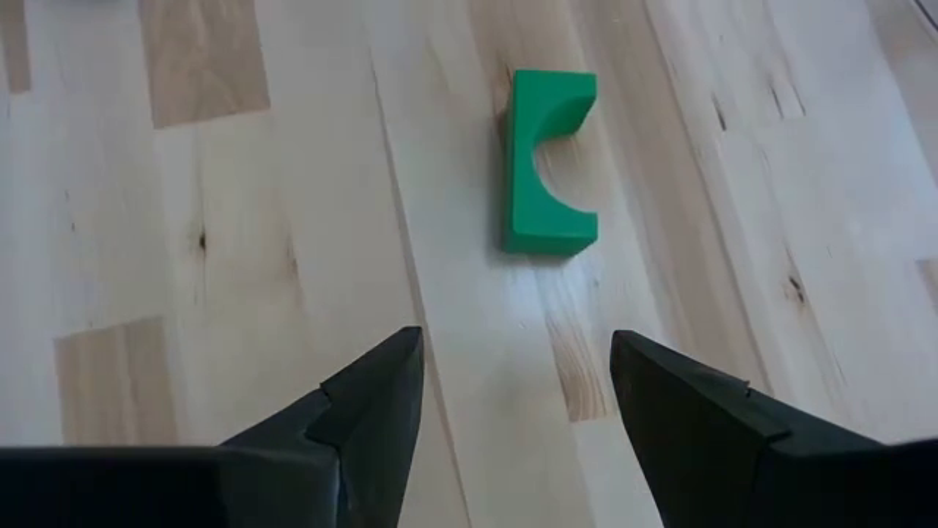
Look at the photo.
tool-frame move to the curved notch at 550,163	Right: 1.8 centimeters, up: 2.7 centimeters and forward: 9.7 centimeters
